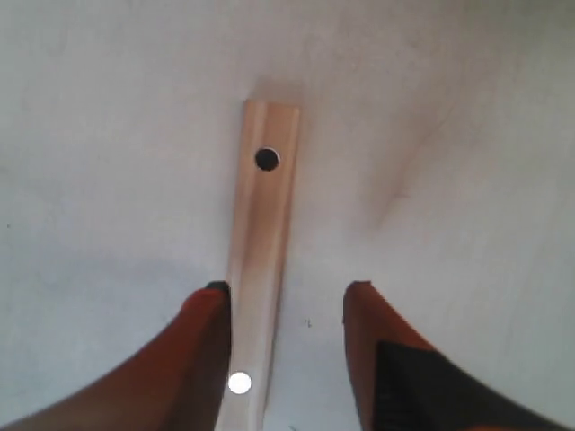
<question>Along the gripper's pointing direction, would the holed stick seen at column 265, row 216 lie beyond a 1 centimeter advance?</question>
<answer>Yes</answer>
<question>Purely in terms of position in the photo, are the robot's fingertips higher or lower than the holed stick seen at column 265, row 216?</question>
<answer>Lower</answer>
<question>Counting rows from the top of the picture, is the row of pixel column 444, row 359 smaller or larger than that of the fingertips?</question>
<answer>Larger</answer>
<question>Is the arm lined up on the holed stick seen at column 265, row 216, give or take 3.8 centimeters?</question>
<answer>Yes</answer>
